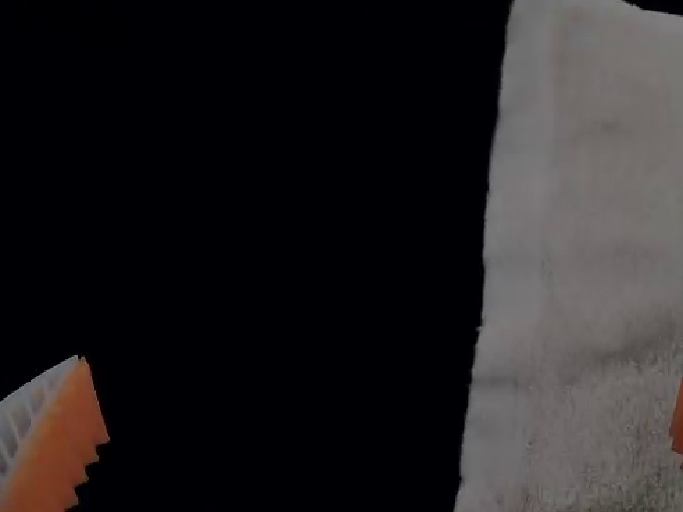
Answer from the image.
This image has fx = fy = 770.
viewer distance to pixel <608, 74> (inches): 10
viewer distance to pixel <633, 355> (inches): 8
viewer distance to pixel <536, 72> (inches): 10
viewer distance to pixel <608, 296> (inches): 9
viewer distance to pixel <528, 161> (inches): 9
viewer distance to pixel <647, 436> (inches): 8
